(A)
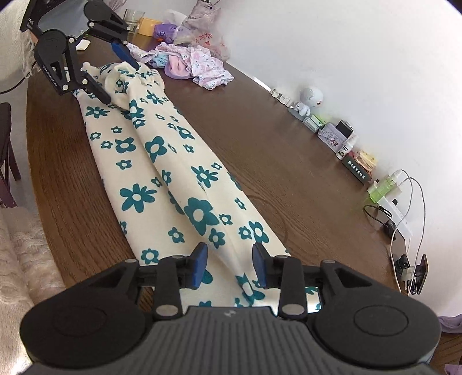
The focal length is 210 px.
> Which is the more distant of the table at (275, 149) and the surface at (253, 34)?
the surface at (253, 34)
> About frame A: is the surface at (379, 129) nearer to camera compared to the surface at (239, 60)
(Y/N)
Y
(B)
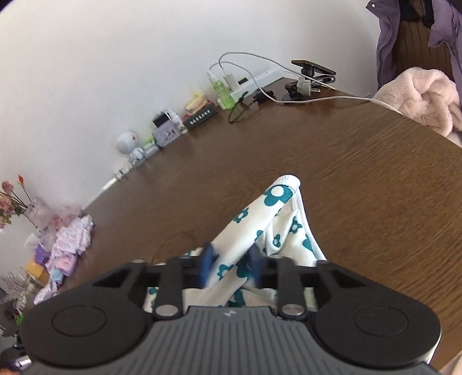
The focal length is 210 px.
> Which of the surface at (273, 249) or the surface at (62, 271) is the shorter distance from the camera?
the surface at (273, 249)
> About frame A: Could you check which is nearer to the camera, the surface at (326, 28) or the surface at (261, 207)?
the surface at (261, 207)
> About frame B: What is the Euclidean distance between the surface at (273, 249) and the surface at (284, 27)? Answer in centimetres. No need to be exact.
75 centimetres
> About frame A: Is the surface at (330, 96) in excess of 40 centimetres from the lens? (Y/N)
Y
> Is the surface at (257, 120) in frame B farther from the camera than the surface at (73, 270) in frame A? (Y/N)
Y
